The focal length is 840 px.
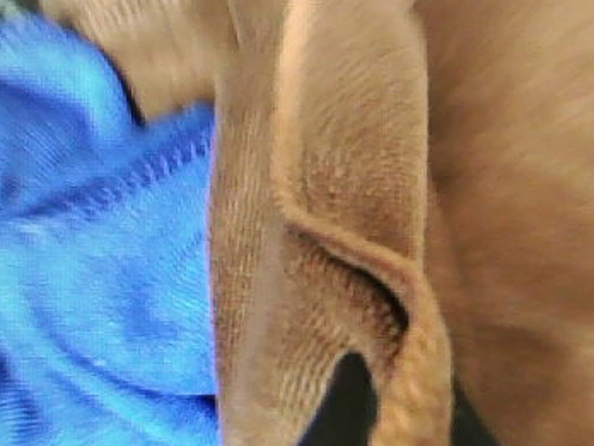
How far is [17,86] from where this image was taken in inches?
8.57

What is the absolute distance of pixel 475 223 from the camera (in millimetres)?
228

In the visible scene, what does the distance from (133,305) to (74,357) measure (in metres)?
0.019

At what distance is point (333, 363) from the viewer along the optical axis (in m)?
0.117

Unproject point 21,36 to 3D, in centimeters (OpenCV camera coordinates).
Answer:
(-6.9, -4.7, 22.1)

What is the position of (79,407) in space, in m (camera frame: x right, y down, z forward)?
(-0.052, 0.044, 0.214)

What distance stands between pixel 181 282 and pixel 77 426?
43mm

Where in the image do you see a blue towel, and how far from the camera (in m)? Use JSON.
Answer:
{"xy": [52, 335], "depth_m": 0.211}

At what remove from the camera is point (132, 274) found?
8.22 inches

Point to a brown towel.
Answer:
(562, 214)

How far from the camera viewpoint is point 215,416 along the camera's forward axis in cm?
21.9

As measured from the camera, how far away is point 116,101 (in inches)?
8.83

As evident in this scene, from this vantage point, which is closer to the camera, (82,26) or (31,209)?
(31,209)

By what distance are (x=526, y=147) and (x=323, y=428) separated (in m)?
0.152

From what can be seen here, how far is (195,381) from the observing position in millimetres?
215

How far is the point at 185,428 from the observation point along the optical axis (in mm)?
218
